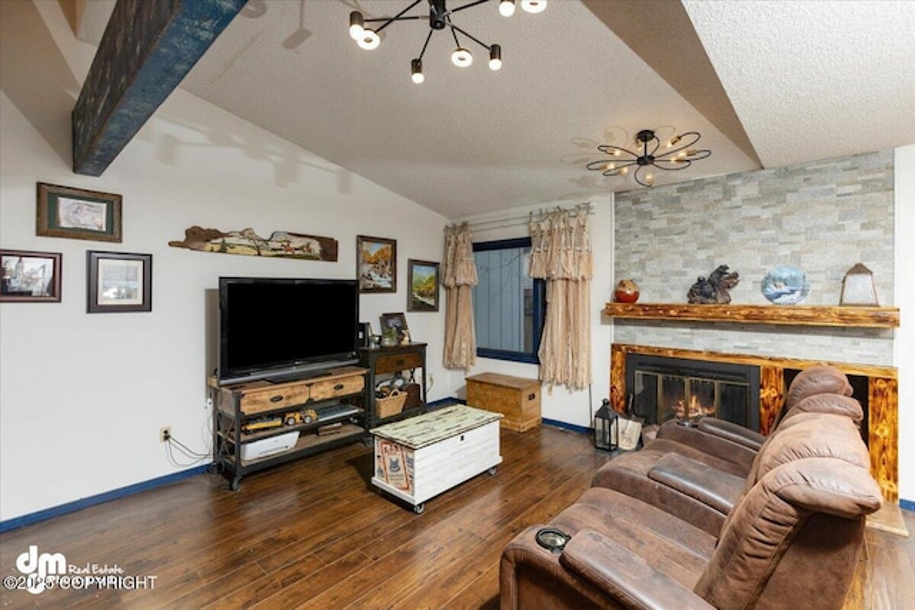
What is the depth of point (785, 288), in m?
3.125
